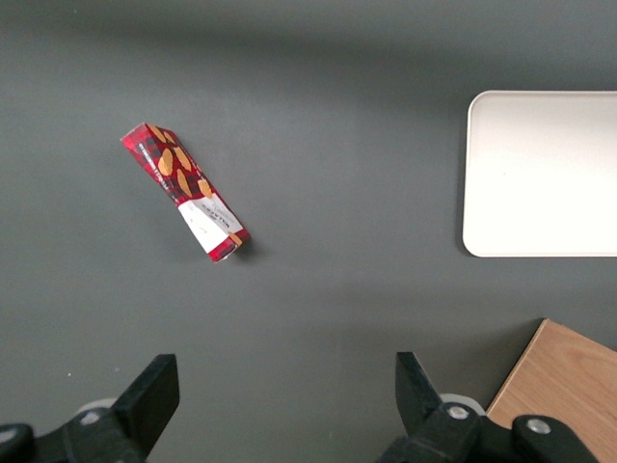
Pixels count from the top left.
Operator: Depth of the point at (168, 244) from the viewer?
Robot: The point at (168, 244) lies at roughly 24.5 in from the camera.
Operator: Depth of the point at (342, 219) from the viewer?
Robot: The point at (342, 219) lies at roughly 24.3 in from the camera.
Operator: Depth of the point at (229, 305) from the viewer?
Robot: The point at (229, 305) lies at roughly 25.0 in from the camera.
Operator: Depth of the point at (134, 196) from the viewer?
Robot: The point at (134, 196) lies at roughly 24.1 in from the camera.
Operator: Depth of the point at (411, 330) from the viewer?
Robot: The point at (411, 330) lies at roughly 25.3 in from the camera.
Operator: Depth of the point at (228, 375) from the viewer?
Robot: The point at (228, 375) lies at roughly 25.6 in from the camera.
